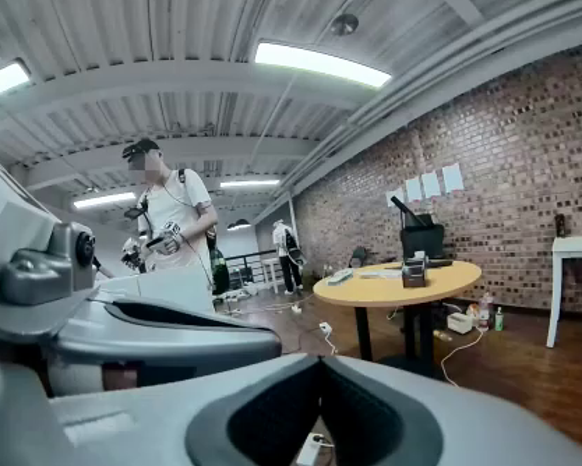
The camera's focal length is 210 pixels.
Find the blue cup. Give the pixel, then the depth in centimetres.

Blue cup not found.

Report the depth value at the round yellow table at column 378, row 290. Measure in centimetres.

91

